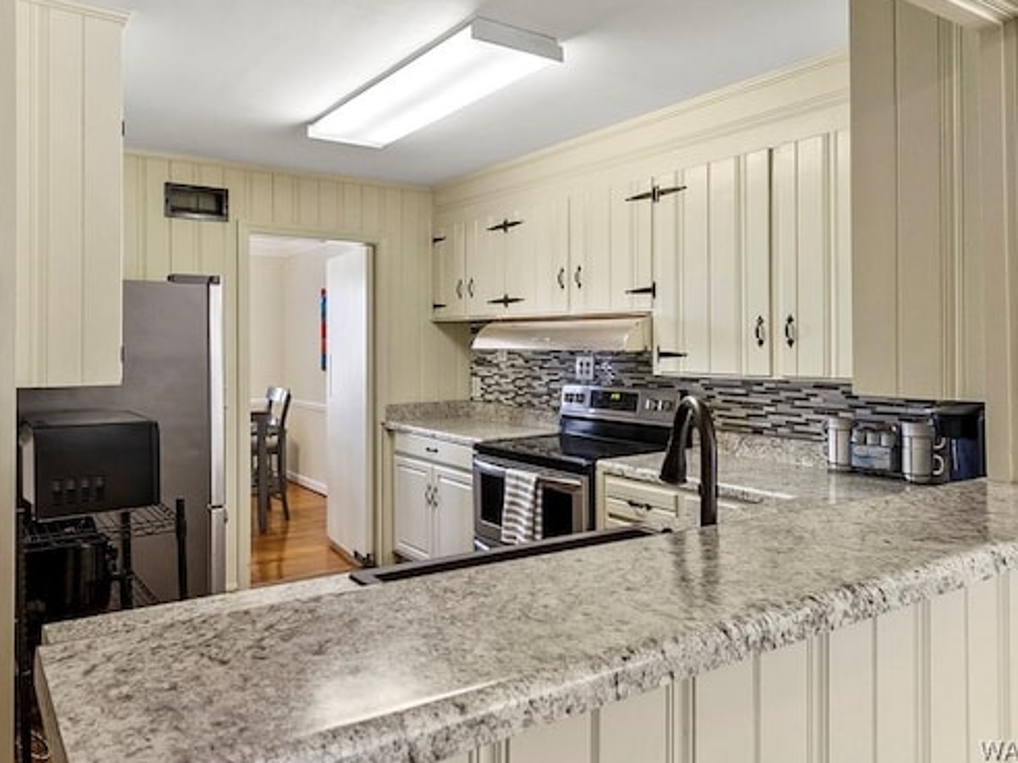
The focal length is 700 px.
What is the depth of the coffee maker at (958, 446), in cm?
222.7
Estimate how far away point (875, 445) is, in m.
2.543
